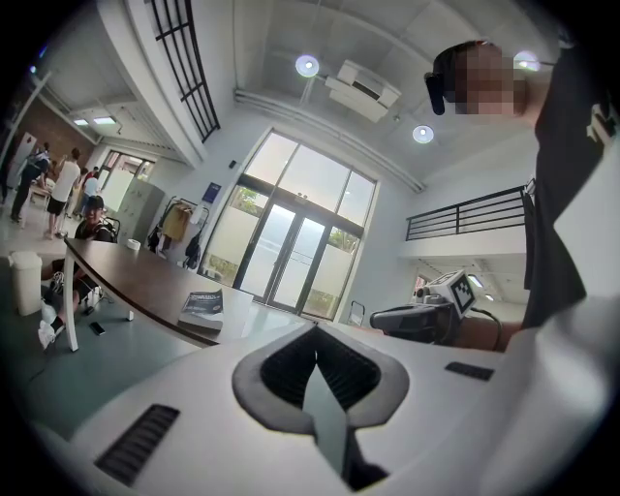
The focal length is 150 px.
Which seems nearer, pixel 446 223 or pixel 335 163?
pixel 446 223

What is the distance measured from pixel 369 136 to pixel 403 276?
4.434 metres

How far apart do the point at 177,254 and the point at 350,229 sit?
4204 mm

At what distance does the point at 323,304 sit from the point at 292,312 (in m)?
0.806

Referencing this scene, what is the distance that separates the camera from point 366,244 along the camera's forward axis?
12.059ft

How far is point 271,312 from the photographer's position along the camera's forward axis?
2992 mm

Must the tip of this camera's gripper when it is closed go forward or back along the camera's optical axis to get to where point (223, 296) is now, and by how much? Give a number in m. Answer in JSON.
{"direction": "forward", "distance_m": 0.781}

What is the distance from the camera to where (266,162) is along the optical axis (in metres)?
3.526

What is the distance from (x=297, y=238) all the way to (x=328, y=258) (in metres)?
0.929

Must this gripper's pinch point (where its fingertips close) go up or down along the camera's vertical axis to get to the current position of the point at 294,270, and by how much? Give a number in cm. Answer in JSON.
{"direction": "down", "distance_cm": 45.6}

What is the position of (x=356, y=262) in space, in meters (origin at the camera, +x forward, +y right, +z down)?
(3.702, 1.111, 0.319)

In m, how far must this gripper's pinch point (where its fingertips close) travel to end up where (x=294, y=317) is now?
3.477

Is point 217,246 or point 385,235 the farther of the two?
point 385,235

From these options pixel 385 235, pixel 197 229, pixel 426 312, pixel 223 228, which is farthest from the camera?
pixel 385 235

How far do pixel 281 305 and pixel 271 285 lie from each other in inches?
21.60

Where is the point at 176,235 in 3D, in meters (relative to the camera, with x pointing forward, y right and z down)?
(2.394, -2.817, -0.288)

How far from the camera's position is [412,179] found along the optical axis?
12.476ft

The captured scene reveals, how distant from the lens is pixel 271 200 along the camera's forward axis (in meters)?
3.459

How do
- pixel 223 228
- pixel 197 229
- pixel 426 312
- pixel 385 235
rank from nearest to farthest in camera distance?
1. pixel 426 312
2. pixel 197 229
3. pixel 223 228
4. pixel 385 235

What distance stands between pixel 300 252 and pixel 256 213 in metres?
1.447

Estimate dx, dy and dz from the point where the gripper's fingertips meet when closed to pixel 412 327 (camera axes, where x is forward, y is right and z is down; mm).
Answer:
(67, 137, 61)

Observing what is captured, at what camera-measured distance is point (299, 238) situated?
359.4cm

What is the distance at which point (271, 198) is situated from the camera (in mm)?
3457

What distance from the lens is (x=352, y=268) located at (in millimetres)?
3737

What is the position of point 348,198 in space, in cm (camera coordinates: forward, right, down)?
(399.6, 100.5, -147.4)

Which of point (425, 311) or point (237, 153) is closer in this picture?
point (425, 311)

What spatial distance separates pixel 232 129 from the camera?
3009 millimetres
